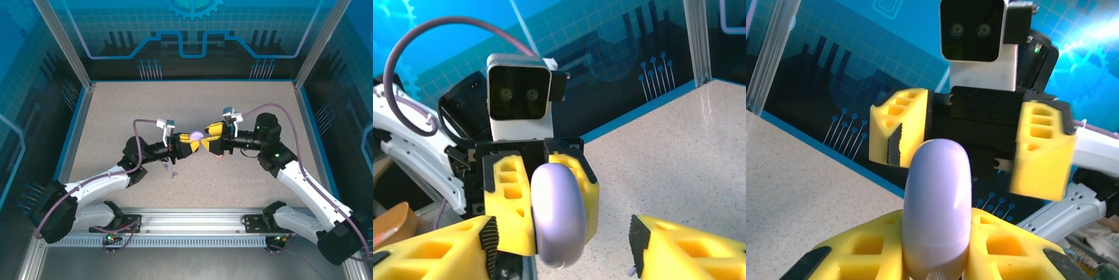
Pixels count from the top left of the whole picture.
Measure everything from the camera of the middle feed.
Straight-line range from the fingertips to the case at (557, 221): 3 mm.
